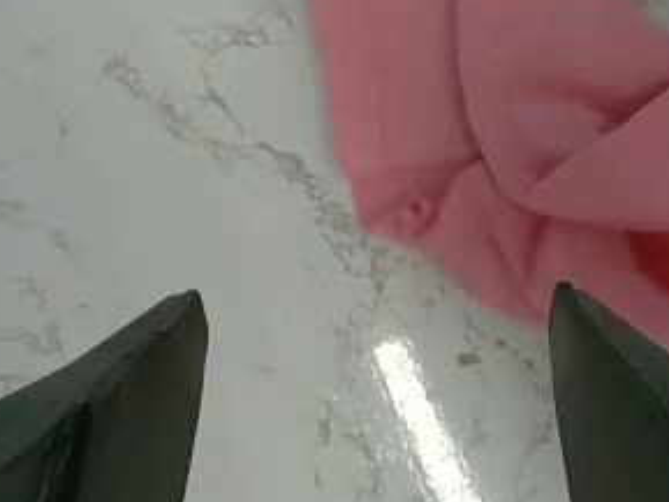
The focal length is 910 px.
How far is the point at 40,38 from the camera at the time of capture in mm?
440

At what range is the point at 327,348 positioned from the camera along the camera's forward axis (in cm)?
41.8

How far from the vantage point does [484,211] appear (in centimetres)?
40.2

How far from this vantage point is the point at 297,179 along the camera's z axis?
1.376ft

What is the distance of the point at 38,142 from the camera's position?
44.0 centimetres

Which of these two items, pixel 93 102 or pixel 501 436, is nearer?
pixel 501 436

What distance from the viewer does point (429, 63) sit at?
40.7 cm

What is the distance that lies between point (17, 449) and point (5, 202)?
0.38 m

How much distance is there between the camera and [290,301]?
42.1cm

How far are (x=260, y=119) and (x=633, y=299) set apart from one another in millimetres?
185

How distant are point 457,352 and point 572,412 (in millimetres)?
273

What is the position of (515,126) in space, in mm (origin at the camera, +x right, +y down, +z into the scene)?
(79, -54, 389)

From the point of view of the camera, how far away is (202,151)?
42.7cm

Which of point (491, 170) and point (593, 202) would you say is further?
point (491, 170)

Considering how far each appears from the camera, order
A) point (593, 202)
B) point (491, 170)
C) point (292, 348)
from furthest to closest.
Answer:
point (292, 348)
point (491, 170)
point (593, 202)

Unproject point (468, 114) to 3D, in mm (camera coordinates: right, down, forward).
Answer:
(60, -61, 399)

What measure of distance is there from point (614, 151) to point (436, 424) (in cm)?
14.4

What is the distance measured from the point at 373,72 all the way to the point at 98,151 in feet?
0.45

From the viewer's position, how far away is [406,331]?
0.41m

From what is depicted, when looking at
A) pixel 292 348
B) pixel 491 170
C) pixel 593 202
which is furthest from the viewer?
pixel 292 348

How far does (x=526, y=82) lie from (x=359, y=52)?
78 mm

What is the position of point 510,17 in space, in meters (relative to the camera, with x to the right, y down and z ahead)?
(0.078, -0.103, 0.391)

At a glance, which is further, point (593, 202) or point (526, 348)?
point (526, 348)
